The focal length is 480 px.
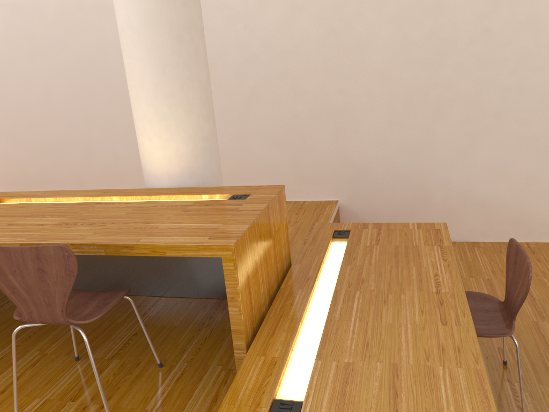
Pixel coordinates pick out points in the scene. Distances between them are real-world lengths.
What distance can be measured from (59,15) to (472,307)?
4060mm

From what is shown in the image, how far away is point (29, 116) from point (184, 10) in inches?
119

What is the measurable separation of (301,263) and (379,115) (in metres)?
1.92

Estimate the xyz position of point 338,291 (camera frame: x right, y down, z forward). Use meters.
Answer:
(0.27, 0.36, 2.00)

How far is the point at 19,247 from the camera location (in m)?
1.50

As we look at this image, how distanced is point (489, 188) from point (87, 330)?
3.06 meters

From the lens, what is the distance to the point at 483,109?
3590 mm

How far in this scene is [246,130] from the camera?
409 cm

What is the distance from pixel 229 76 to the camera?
3.99 m

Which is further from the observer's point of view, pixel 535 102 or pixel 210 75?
pixel 210 75

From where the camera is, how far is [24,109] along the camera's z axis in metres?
4.58

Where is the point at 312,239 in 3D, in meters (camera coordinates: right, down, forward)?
(0.21, 0.18, 2.60)

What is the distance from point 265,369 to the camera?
153 centimetres

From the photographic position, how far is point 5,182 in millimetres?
4895

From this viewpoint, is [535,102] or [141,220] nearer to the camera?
[141,220]

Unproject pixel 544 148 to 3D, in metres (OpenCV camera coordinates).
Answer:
(2.03, -0.43, 3.57)

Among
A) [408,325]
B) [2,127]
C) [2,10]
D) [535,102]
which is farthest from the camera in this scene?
[2,127]

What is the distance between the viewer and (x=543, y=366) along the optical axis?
92.3 inches

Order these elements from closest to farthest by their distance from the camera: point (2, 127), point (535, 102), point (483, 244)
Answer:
1. point (535, 102)
2. point (483, 244)
3. point (2, 127)

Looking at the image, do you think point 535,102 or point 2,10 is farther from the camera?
point 2,10

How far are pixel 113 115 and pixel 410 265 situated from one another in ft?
10.6

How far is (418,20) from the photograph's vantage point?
352 cm

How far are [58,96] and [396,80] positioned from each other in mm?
3063
